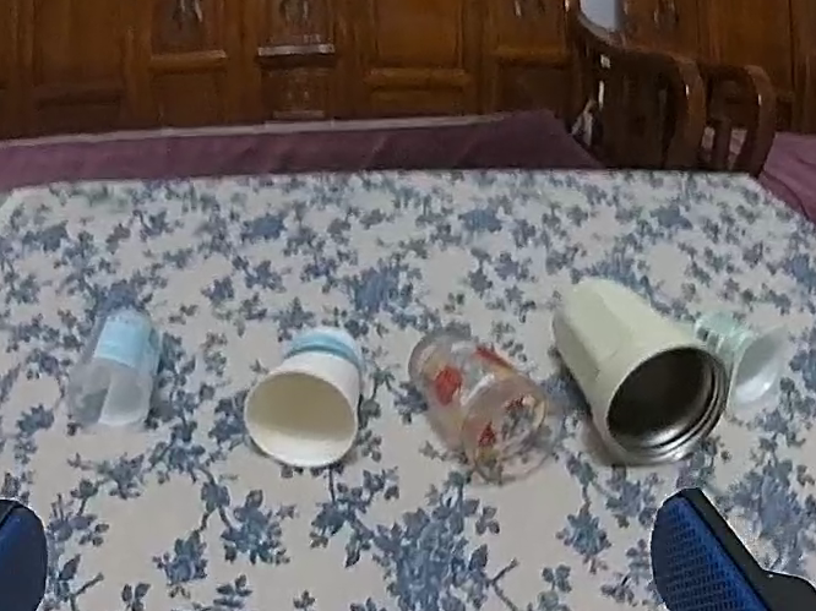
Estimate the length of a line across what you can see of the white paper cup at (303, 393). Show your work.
Actual size ≈ 6.7 cm
Opposite edges: (273, 366), (354, 440)
Size in pixels = √((354 − 273)² + (440 − 366)²) = 110 px
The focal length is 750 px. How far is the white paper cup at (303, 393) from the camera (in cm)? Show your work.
Depth = focal length × actual size ÷ size in pixels = 750 × 6.7 ÷ 110 = 45.7 cm
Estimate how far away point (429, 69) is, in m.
1.50
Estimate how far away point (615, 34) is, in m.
1.30
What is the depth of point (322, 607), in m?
0.37
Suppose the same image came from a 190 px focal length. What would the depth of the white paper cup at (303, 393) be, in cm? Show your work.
Depth = focal length × actual size ÷ size in pixels = 190 × 6.7 ÷ 110 = 11.6 cm
